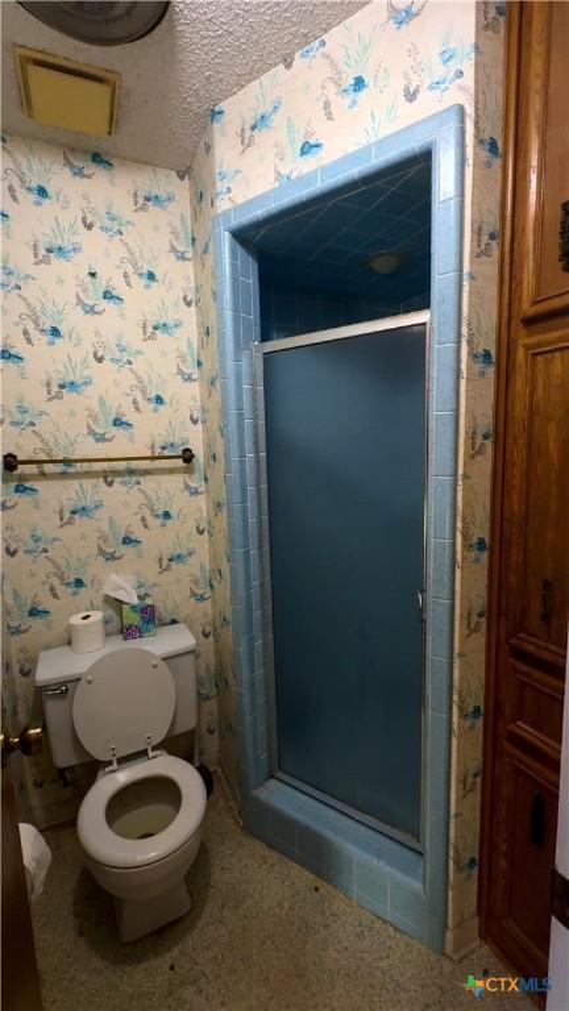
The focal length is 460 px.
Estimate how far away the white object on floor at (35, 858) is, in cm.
104.9
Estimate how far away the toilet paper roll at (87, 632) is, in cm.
164.8
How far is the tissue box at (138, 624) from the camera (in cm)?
175.5
